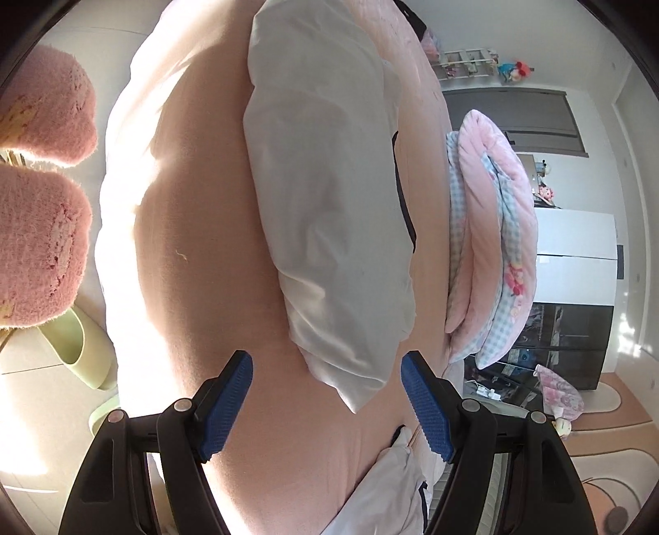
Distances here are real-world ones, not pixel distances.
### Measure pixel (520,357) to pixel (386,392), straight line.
229 cm

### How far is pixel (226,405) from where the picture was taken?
8 cm

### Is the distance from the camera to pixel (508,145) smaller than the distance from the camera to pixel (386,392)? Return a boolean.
false

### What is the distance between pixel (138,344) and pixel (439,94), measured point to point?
140 cm

